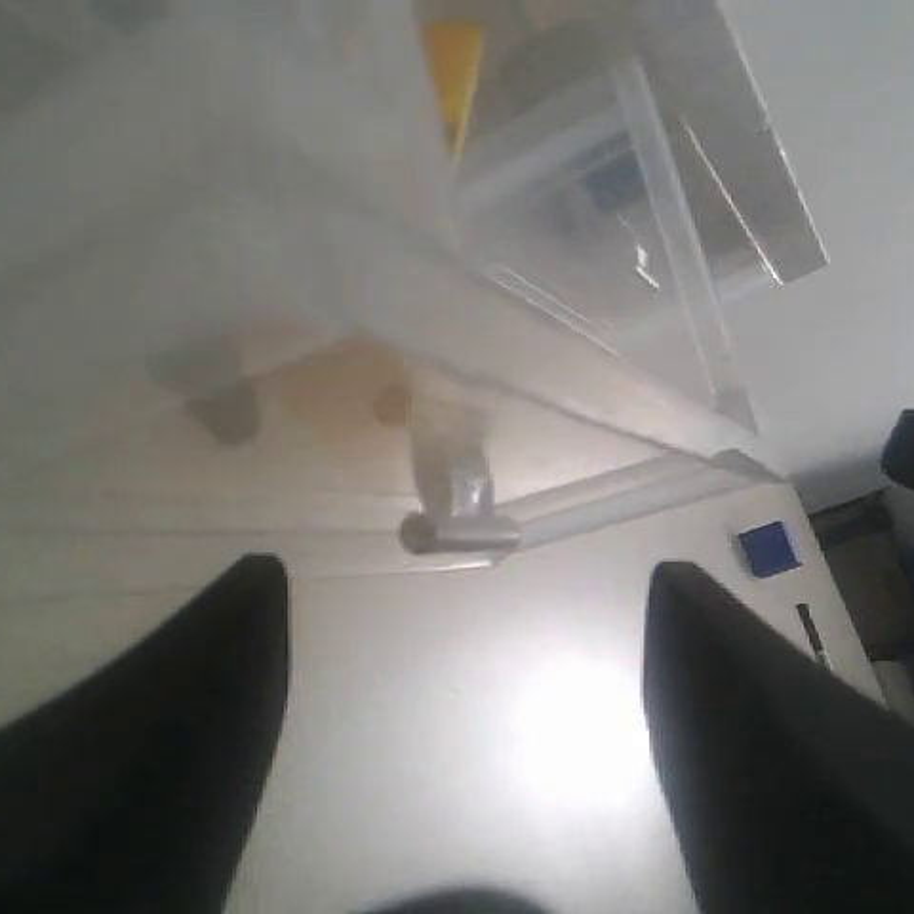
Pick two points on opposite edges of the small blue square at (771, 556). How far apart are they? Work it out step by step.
Actual size ≈ 6.8 cm
Opposite edges: (760, 527), (778, 573)
Apparent size = √((778 - 760)² + (573 - 527)²) = 49 px
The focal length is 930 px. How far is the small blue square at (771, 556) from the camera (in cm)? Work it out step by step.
Depth = focal length · actual size / apparent size = 930 · 6.8 / 49 = 129.1 cm
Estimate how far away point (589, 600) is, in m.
0.68
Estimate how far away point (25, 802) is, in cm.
6.2
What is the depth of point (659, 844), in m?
0.61
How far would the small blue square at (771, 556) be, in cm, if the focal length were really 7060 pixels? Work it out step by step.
Depth = focal length · actual size / apparent size = 7060 · 6.8 / 49 = 979.8 cm
